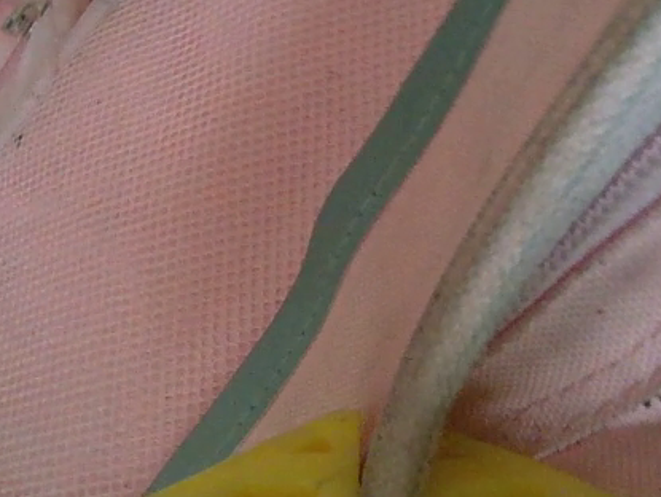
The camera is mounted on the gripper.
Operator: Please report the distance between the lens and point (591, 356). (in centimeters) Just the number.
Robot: 8.2
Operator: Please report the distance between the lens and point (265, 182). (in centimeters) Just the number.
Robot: 13.8
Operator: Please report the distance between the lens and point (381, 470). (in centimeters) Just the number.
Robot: 7.1
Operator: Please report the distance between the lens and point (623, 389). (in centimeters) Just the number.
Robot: 8.2
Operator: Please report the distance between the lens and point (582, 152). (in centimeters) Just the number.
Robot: 6.3
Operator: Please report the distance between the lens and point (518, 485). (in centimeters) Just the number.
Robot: 7.2
